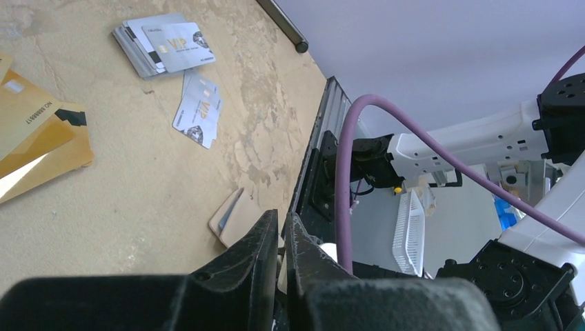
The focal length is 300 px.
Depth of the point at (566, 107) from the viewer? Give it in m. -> 0.319 m or so.
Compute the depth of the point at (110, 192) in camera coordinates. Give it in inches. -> That's 10.4 in.
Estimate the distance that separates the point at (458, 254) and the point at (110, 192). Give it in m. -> I'd say 2.595 m.
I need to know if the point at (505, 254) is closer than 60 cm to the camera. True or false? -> true
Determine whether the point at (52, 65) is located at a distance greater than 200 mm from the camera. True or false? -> true
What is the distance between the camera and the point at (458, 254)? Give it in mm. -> 2320 mm.
